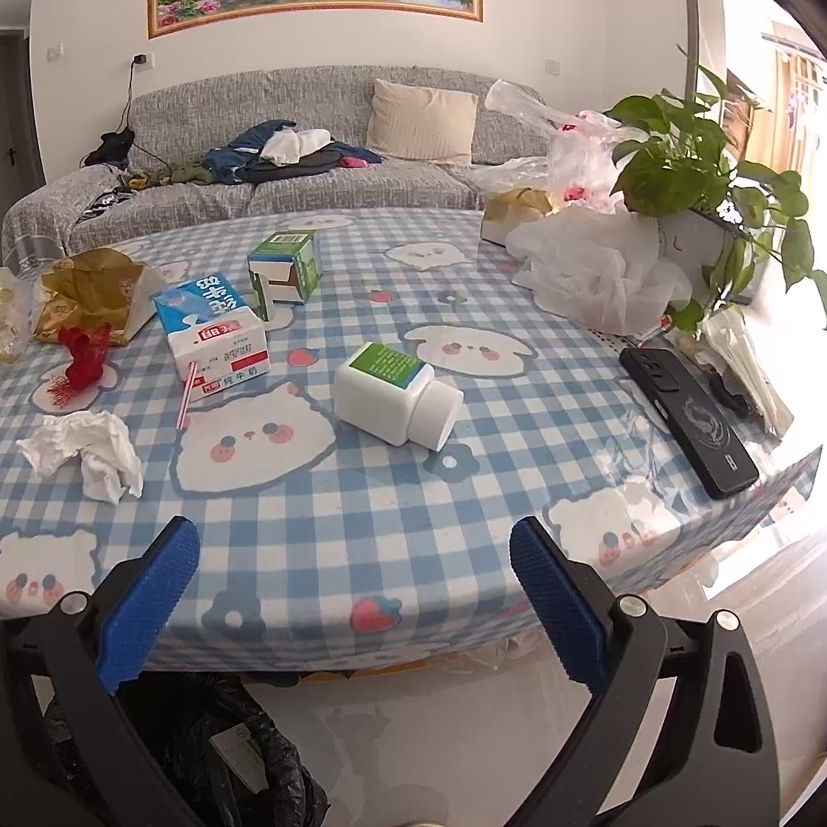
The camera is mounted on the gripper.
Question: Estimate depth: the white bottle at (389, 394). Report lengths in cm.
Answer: 21 centimeters

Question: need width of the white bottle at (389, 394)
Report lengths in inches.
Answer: 2 inches

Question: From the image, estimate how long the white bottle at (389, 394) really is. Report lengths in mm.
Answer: 71 millimeters

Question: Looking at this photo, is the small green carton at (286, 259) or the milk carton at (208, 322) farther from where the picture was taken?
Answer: the small green carton

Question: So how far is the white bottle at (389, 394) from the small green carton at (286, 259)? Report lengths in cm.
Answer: 19 centimeters

